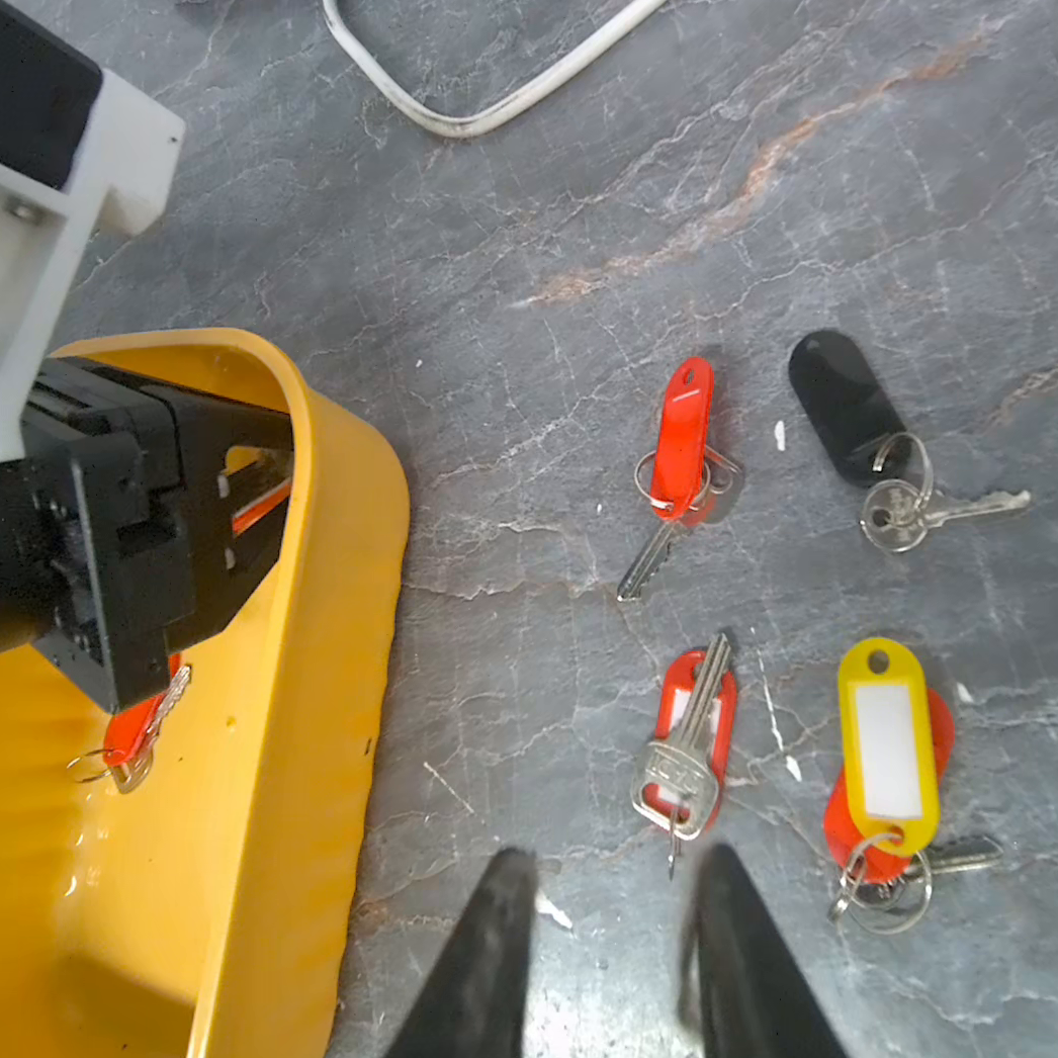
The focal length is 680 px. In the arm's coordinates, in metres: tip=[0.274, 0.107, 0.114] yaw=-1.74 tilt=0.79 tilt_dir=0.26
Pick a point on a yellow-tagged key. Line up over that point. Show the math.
Yellow-tagged key: at (879, 677)
Going straight down, the gripper lands at: (764, 757)
Gap right in the image ~ 0.032 m
Gap up in the image ~ 0.022 m
Image right, in the arm's axes = (cos(yaw), sin(yaw)) = (cos(-1.74), sin(-1.74)) = (-0.168, -0.986)
Image up, in the arm's axes = (-sin(yaw), cos(yaw)) = (0.986, -0.168)
Move = gap right * image right + gap up * image up = 0.032 * (-0.168, -0.986) + 0.022 * (0.986, -0.168) = (0.016, -0.035) m
New position = tip + move = (0.274, 0.107) + (0.016, -0.035) = (0.290, 0.072) m
Length of the move = sqrt(0.016**2 + (-0.035)**2) = 0.038 m
Lined up before moving (within 0.02 m)? 0.038 >= 0.02, so no
